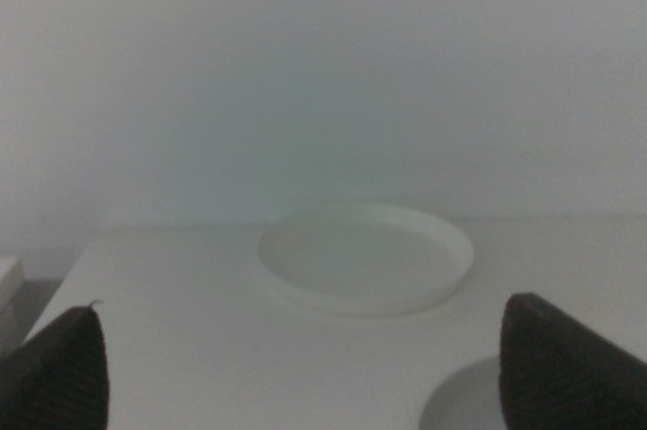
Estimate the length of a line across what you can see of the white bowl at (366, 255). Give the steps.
Real size ≈ 18.7 cm
Opposite edges: (260, 260), (472, 260)
Size in the image = 472 - 260 = 212 px
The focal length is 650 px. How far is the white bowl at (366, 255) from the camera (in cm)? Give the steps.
Depth = focal length · real size / size in the image = 650 · 18.7 / 212 = 57.3 cm
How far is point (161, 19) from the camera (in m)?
0.599
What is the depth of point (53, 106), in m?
0.625
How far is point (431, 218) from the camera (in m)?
0.634
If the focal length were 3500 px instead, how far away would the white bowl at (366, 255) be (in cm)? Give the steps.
Depth = focal length · real size / size in the image = 3500 · 18.7 / 212 = 308.7 cm
